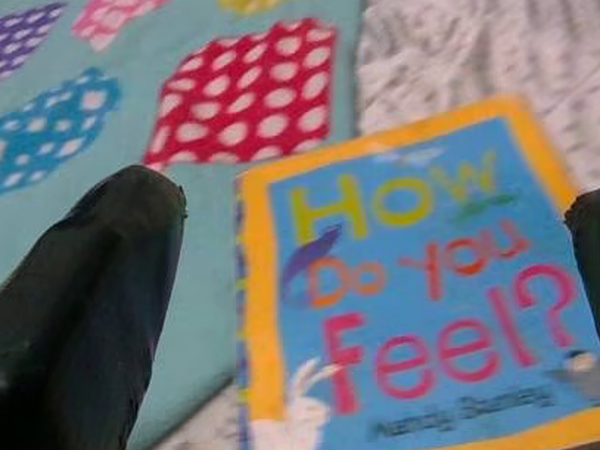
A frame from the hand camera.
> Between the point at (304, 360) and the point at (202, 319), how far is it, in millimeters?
My estimate is 62 millimeters.
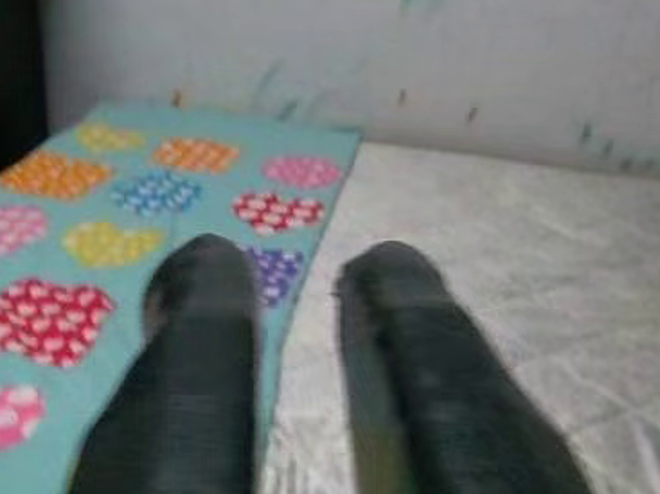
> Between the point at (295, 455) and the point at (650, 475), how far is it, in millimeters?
My estimate is 291 millimeters.
